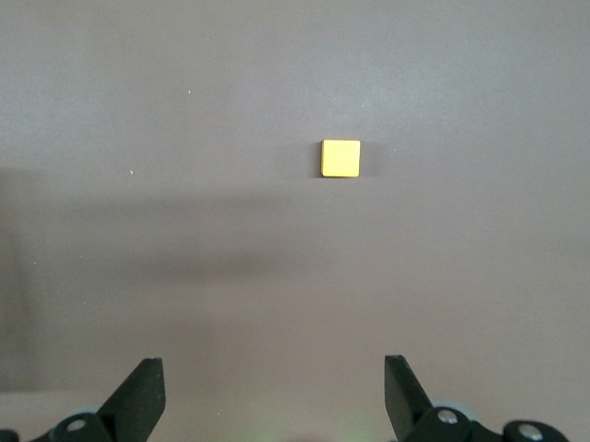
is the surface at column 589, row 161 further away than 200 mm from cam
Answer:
yes
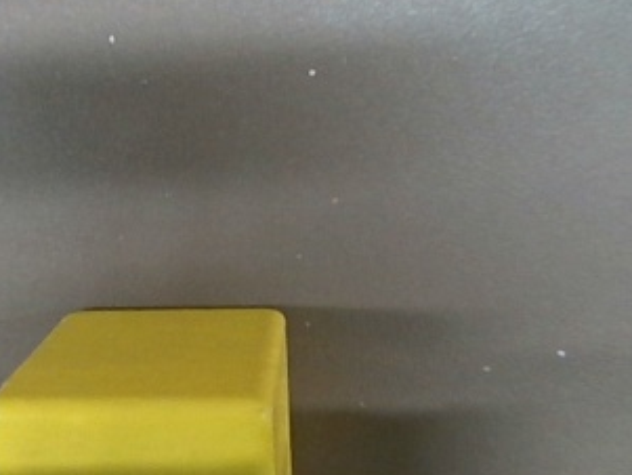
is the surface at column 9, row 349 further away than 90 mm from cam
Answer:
yes
